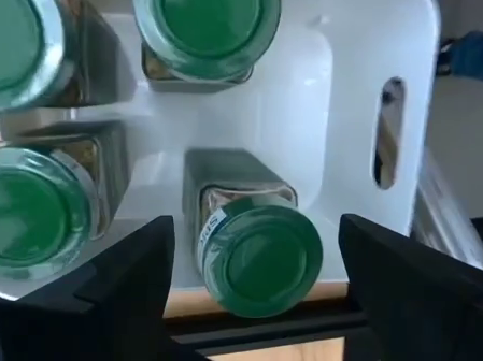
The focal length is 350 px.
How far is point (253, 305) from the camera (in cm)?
11.7
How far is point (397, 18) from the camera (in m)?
0.156
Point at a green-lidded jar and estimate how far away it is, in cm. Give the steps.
Location: (17, 201)
Edge pixels: (19, 147), (19, 278)
Size in pixels = 278 - 147 = 131 px
Physical size ≈ 4.3 cm
Depth = focal length * physical size / size in pixels = 350 * 4.3 / 131 = 11.5 cm
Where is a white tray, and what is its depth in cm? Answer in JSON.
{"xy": [359, 29], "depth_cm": 18.0}
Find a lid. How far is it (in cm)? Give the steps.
Location: (264, 247)
Edge pixels: (239, 315), (286, 201)
Size in pixels = sqrt((286 - 239)^2 + (315 - 201)^2) = 123 px
Physical size ≈ 4.2 cm
Depth = focal length * physical size / size in pixels = 350 * 4.2 / 123 = 12.0 cm
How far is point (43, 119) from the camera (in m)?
0.197
